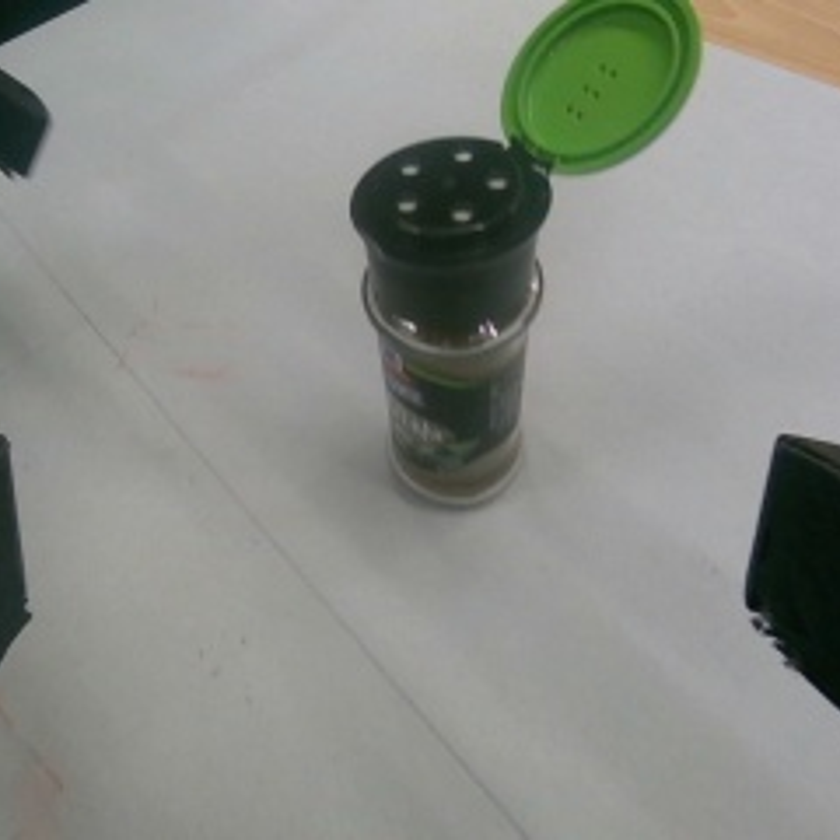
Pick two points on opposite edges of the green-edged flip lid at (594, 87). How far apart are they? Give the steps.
Physical span ≈ 3.8 cm
Edge pixels: (505, 87), (691, 87)
Span in pixels = 691 - 505 = 186 px
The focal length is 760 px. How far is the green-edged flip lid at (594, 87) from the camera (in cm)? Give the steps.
Distance from the camera = focal length × physical span / span in pixels = 760 × 3.8 / 186 = 15.5 cm
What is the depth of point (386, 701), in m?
0.202
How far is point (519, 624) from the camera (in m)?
0.209
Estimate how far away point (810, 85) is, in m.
0.314
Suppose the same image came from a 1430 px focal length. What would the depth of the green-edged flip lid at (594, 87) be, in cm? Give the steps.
Distance from the camera = focal length × physical span / span in pixels = 1430 × 3.8 / 186 = 29.2 cm
